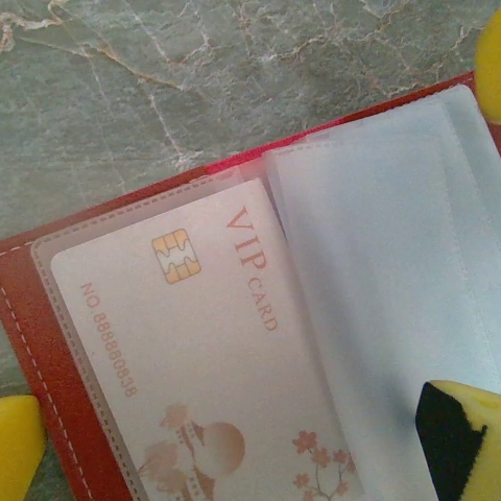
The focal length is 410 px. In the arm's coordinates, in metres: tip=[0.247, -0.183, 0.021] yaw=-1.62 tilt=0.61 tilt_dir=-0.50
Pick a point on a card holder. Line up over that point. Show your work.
Card holder: pixel (14, 313)
Where the gripper would land: (218, 394)
Error right in the picture: about -0.048 m
Error up in the picture: about 0.022 m
Picture right, in the arm's axes = (cos(yaw), sin(yaw)) = (cos(-1.62), sin(-1.62)) = (-0.049, -0.999)
Picture up, in the arm's axes = (-sin(yaw), cos(yaw)) = (0.999, -0.049)
Move = error right * picture right + error up * picture up = -0.048 * (-0.049, -0.999) + 0.022 * (0.999, -0.049) = (0.024, 0.047) m
Goal = tip + move = (0.247, -0.183) + (0.024, 0.047) = (0.271, -0.136) m
Length of the move = sqrt(0.024^2 + 0.047^2) = 0.053 m
Lined up before the move (within 0.02 m)? 0.053 >= 0.02, so no
